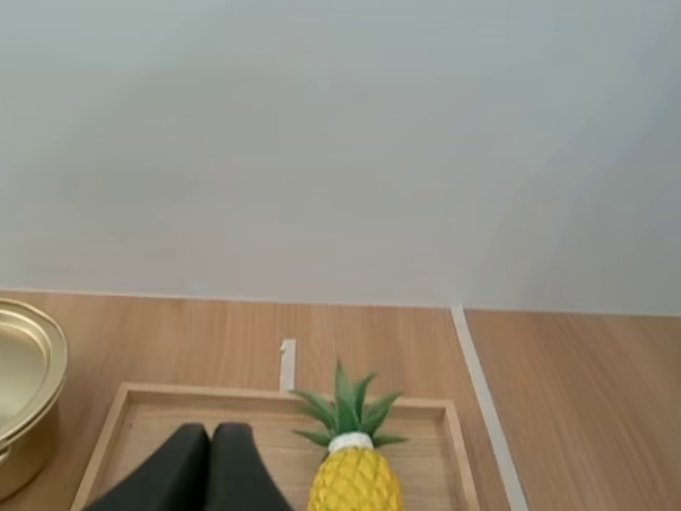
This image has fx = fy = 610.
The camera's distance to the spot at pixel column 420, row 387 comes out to 51.5 cm.
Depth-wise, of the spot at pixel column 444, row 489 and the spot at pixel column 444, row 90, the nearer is the spot at pixel column 444, row 489.
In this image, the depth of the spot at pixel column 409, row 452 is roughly 44.3 cm.
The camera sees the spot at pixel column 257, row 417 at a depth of 46.0 cm.
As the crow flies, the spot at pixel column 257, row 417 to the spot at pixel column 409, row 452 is 11.7 cm.
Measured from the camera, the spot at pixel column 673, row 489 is 44.6 cm away.
